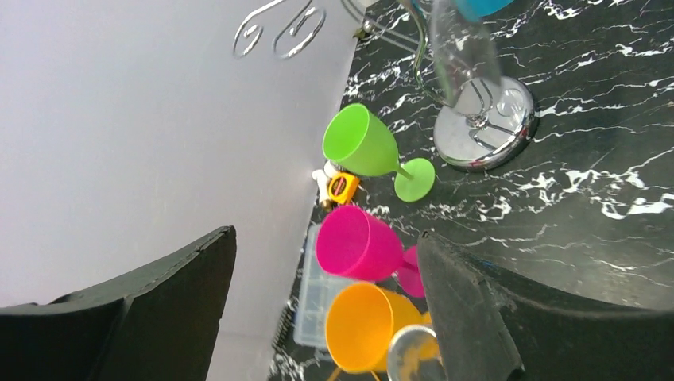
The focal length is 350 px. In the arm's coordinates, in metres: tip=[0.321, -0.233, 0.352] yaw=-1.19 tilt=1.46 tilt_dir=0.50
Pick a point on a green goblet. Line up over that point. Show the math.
Green goblet: pixel (361, 148)
Going straight down, the gripper lands at: (552, 327)
Error right in the image ≈ -0.113 m
Error up in the image ≈ 0.205 m
Image right, in the arm's axes = (cos(yaw), sin(yaw)) = (cos(-1.19), sin(-1.19)) = (0.372, -0.928)
Image up, in the arm's axes = (-sin(yaw), cos(yaw)) = (0.928, 0.372)
Move = error right × image right + error up × image up = -0.113 × (0.372, -0.928) + 0.205 × (0.928, 0.372) = (0.148, 0.181) m
Target = tip + move = (0.321, -0.233) + (0.148, 0.181) = (0.469, -0.052) m
Distance to move = √(0.148² + 0.181²) = 0.234 m
Lined up before the move (within 0.02 m)? 0.234 ≥ 0.02, so no
